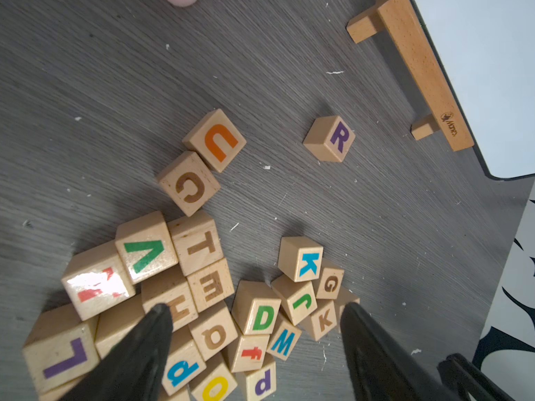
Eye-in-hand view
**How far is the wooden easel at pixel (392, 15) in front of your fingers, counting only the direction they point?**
165 mm

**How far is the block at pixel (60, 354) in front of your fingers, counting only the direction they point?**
13 mm

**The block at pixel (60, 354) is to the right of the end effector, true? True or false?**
False

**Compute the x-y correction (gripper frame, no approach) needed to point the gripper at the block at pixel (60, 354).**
Left 105 mm; down 47 mm

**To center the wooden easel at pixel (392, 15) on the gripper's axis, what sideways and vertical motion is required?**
Right 115 mm; up 119 mm

